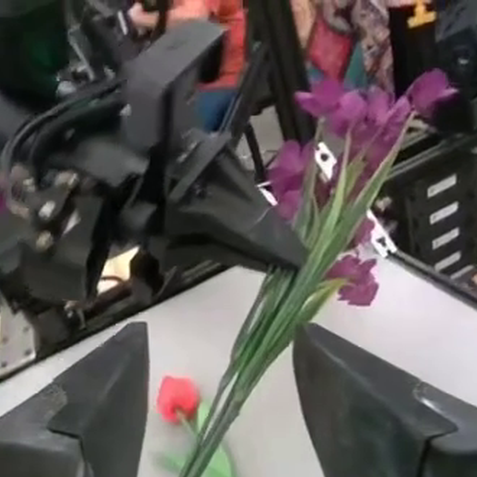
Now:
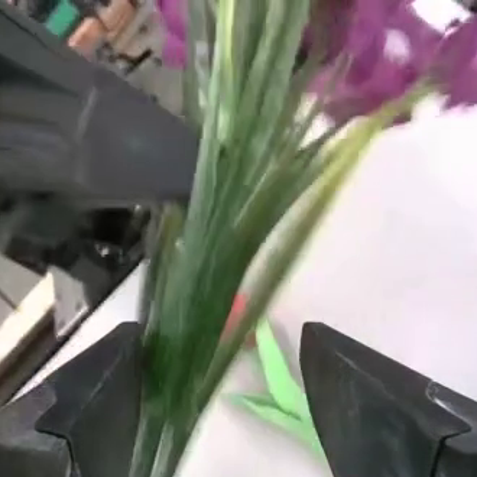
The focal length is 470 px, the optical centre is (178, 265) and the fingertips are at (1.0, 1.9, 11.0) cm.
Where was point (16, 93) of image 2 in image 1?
[220, 190]
